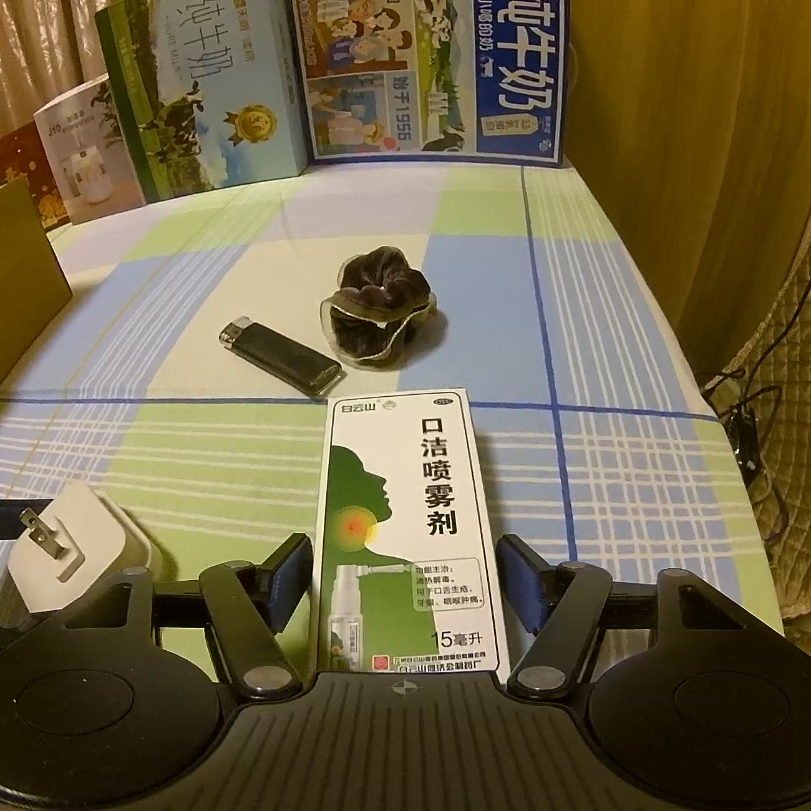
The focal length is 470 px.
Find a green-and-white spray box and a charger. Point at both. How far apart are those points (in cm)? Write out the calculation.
Green-and-white spray box: pixel (405, 475), depth ~ 14.2 cm
Charger: pixel (75, 556), depth ~ 14.0 cm
Difference across the image ~ 13.0 cm
Depth difference = 14.2 - 14.0 = 0.2 cm
Total distance = sqrt(difference across the image**2 + depth difference**2) = sqrt(13.0**2 + 0.2**2) = 13.0 cm
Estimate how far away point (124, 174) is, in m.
0.426
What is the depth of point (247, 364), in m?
0.248
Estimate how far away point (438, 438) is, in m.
0.151
